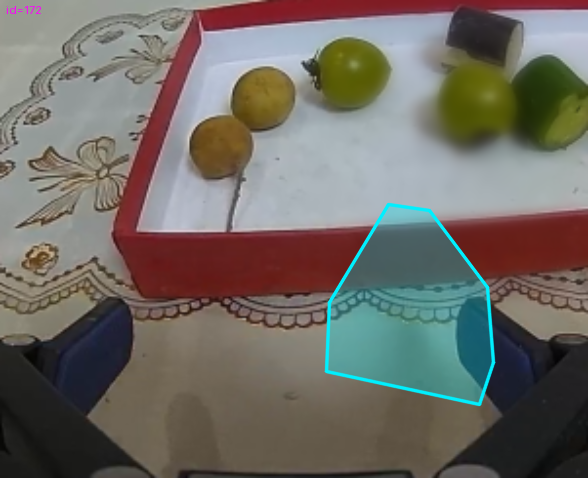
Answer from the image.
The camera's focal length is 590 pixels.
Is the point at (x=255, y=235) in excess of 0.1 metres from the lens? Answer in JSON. {"result": true}
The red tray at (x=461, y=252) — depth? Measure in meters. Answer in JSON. {"result_m": 0.190}
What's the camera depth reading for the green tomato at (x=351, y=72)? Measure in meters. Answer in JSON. {"result_m": 0.267}
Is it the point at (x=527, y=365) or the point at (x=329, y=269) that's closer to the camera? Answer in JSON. {"result": "point at (x=527, y=365)"}
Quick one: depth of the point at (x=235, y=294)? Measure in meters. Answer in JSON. {"result_m": 0.209}
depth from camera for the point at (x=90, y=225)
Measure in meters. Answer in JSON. {"result_m": 0.248}
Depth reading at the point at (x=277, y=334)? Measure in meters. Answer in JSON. {"result_m": 0.199}
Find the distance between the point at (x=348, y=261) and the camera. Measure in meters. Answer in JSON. {"result_m": 0.194}
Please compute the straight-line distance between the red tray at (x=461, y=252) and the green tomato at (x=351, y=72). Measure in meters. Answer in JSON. {"result_m": 0.116}
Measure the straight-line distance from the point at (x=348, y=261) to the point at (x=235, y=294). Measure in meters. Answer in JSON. {"result_m": 0.043}
